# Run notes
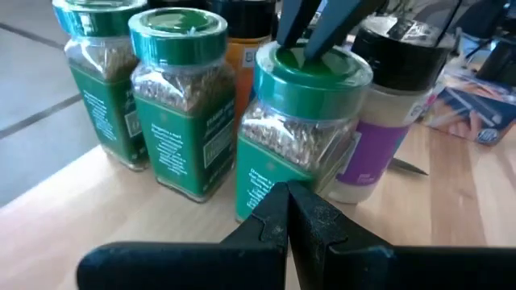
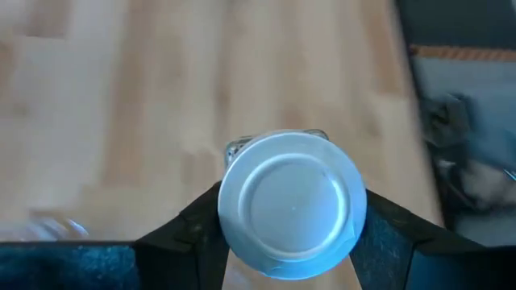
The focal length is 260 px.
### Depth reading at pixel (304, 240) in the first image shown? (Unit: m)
Pixel (304, 240) in the first image shown sits about 0.077 meters away.

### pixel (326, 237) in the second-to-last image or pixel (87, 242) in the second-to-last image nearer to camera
I'd say pixel (326, 237) in the second-to-last image.

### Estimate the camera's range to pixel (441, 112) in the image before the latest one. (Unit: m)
It's about 0.323 meters away.

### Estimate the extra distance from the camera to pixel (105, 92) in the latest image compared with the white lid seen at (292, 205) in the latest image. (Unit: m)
About 0.191 meters further away.

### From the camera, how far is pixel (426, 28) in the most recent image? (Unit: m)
Pixel (426, 28) in the most recent image sits about 0.356 meters away.

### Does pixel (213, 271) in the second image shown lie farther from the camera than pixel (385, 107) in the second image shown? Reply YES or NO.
NO

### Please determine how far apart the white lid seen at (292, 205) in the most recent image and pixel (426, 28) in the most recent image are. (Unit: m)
Best guess: 0.401 meters.

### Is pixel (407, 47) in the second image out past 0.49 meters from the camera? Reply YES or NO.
NO

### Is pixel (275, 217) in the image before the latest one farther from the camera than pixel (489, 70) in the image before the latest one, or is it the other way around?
I think pixel (489, 70) in the image before the latest one.

